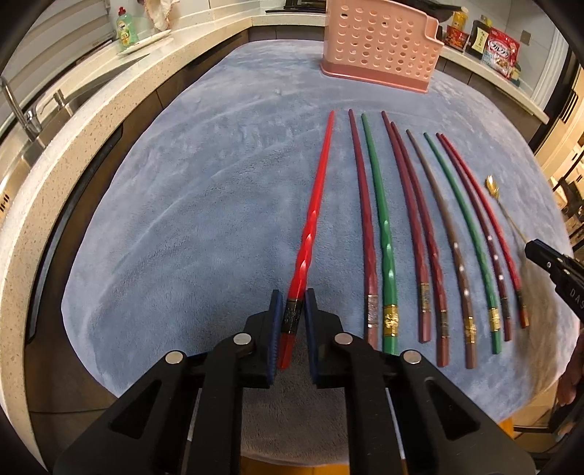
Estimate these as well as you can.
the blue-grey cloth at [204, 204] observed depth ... 16.0 cm
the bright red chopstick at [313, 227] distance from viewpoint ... 15.0 cm
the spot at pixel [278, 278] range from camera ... 13.6 cm
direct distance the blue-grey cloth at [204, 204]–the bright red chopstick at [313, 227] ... 8.3 cm
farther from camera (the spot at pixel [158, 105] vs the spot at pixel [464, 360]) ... the spot at pixel [158, 105]
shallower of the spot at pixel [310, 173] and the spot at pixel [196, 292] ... the spot at pixel [196, 292]
